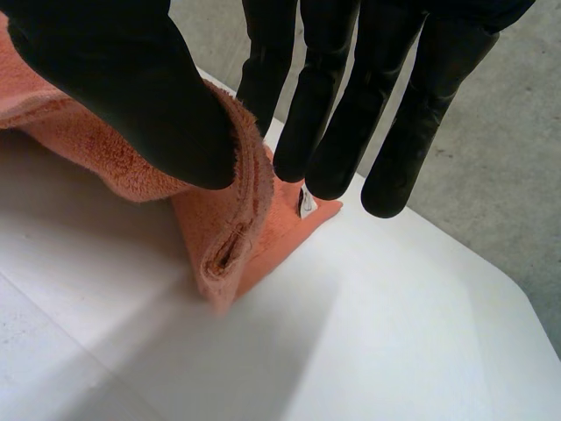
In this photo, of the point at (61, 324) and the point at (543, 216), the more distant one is the point at (543, 216).
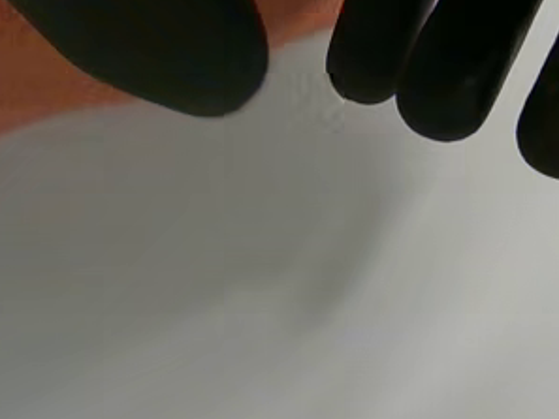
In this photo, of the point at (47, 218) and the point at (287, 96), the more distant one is the point at (287, 96).
